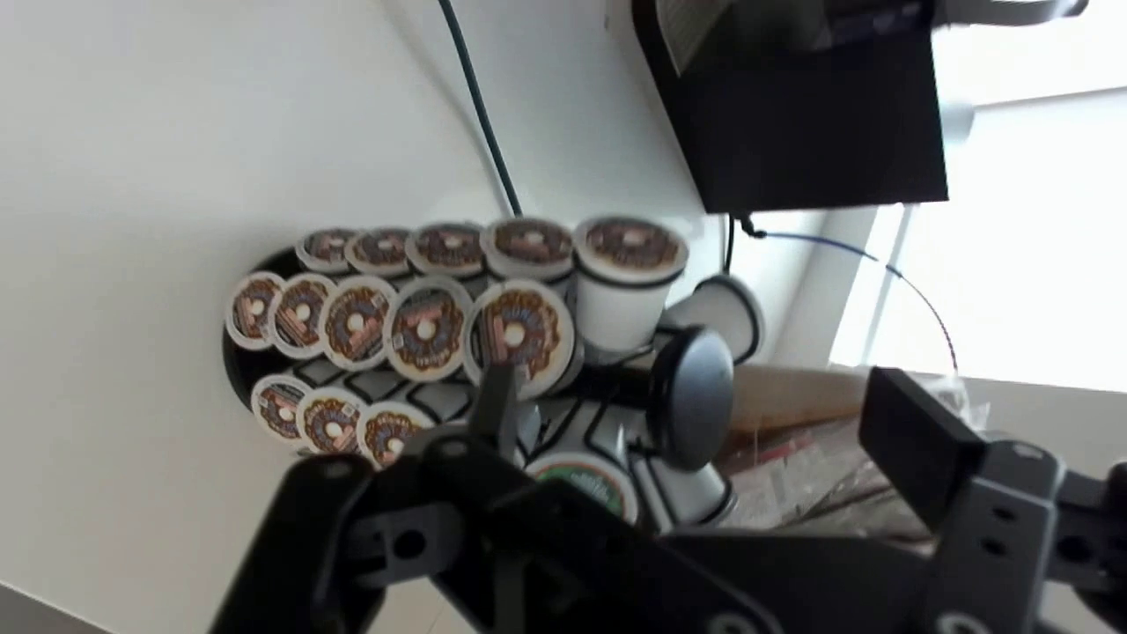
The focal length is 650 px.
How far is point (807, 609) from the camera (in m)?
0.08
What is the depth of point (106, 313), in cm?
39.9
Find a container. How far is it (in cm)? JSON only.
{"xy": [631, 254], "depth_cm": 26.8}
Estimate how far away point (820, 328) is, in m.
1.23
